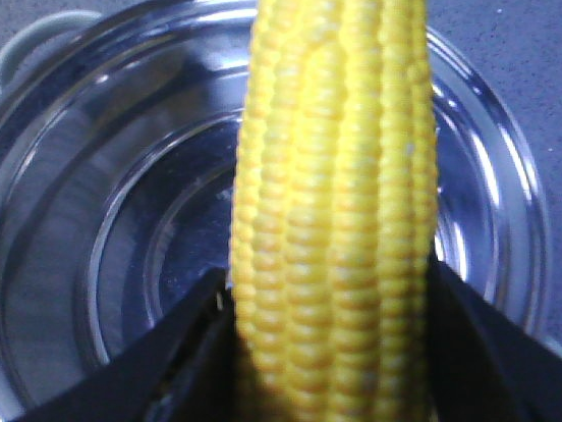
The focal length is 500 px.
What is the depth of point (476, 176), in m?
0.210
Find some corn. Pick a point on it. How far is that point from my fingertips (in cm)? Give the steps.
Where the fingertips would meet: pixel (329, 303), depth ~ 11.7 cm
Corn: pixel (336, 203), depth ~ 9.6 cm
Forward = object depth - fingertip depth = 9.6 - 11.7 = -2.1 cm
Right of the fingertips ~ 0.1 cm
Down from the fingertips ~ -2.5 cm
Total distance = sqrt(forward**2 + right**2 + down**2) = sqrt((-2.1)**2 + 0.1**2 + (-2.5)**2) = 3.3 cm
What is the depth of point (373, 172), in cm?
9.8
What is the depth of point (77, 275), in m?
0.255
